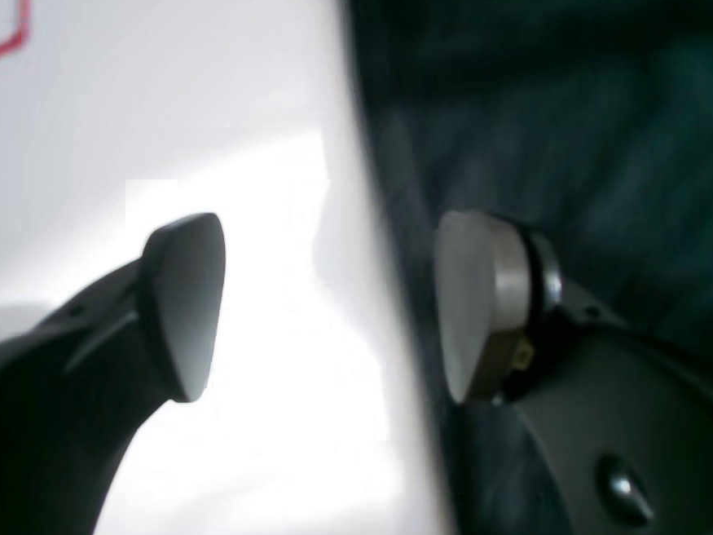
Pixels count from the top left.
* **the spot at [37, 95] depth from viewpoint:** 0.29 m
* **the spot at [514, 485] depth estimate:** 0.17 m
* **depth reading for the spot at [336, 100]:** 0.21 m
